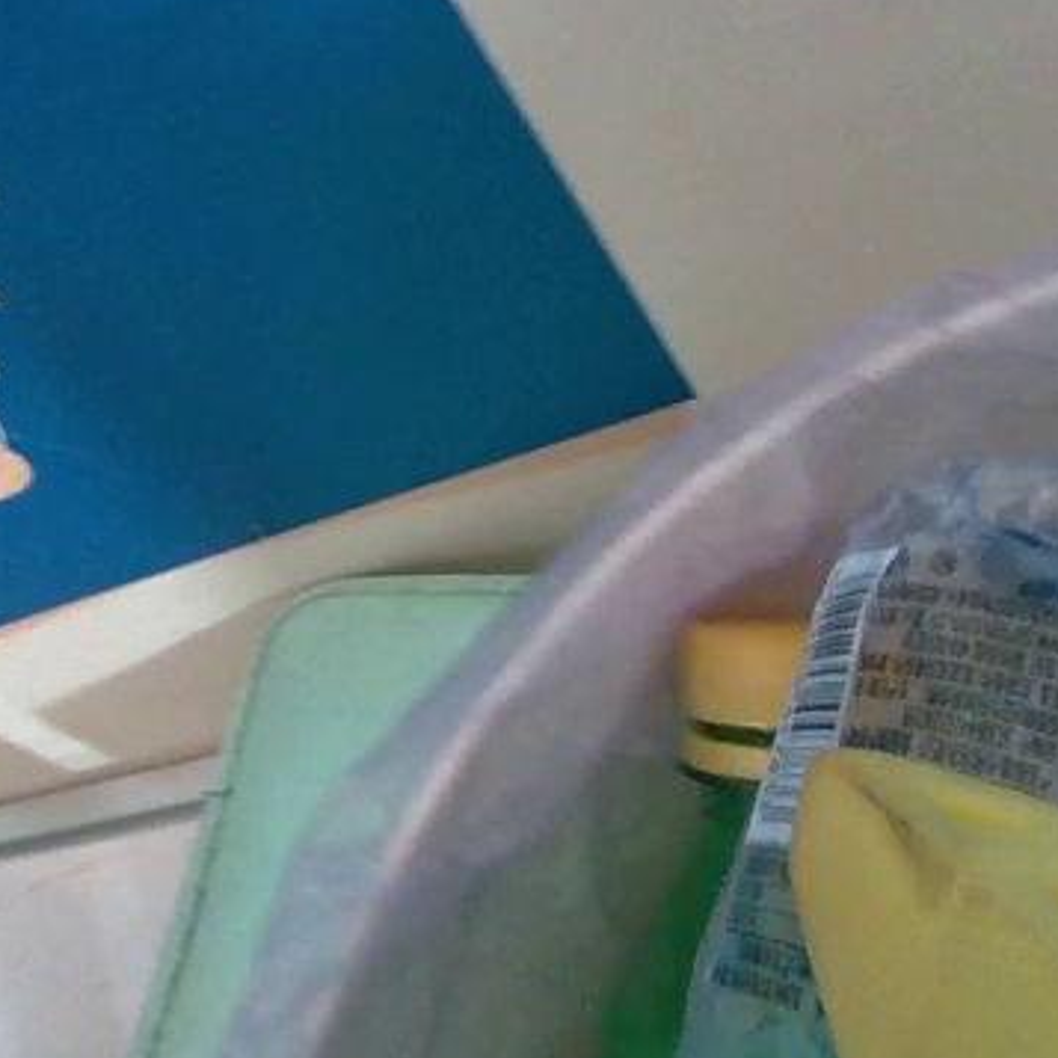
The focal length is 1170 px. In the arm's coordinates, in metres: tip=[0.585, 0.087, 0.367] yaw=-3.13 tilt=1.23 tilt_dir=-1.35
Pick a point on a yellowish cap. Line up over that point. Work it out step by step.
Yellowish cap: at (742, 691)
Going straight down, the gripper lands at: (665, 994)
Offset right in the image ≈ 0.018 m
Offset up in the image ≈ 0.031 m
Image right, in the arm's axes = (cos(yaw), sin(yaw)) = (cos(-3.13), sin(-3.13)) = (-1.000, -0.012)
Image up, in the arm's axes = (-sin(yaw), cos(yaw)) = (0.012, -1.000)
Move = offset right × image right + offset up × image up = 0.018 × (-1.000, -0.012) + 0.031 × (0.012, -1.000) = (-0.018, -0.031) m
Target = tip + move = (0.585, 0.087) + (-0.018, -0.031) = (0.567, 0.056) m
Distance to move = √((-0.018)² + (-0.031)²) = 0.036 m
Lined up already (within 0.02 m)? 0.036 ≥ 0.02, so no
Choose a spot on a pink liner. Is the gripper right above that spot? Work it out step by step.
Pink liner: at (603, 570)
Going straight down, the gripper lands at: (665, 994)
Offset right in the image ≈ 0.007 m (as if seen from straight overhead; perspective puts the point's pixel left of the landing spot)
Offset up in the image ≈ 0.045 m
Image right, in the arm's axes = (cos(yaw), sin(yaw)) = (cos(-3.13), sin(-3.13)) = (-1.000, -0.012)
Image up, in the arm's axes = (-sin(yaw), cos(yaw)) = (0.012, -1.000)
Move = offset right × image right + offset up × image up = 0.007 × (-1.000, -0.012) + 0.045 × (0.012, -1.000) = (-0.006, -0.045) m
Target = tip + move = (0.585, 0.087) + (-0.006, -0.045) = (0.579, 0.042) m
Distance to move = √((-0.006)² + (-0.045)²) = 0.045 m
Lined up (within 0.02 m)? 0.045 ≥ 0.02, so no
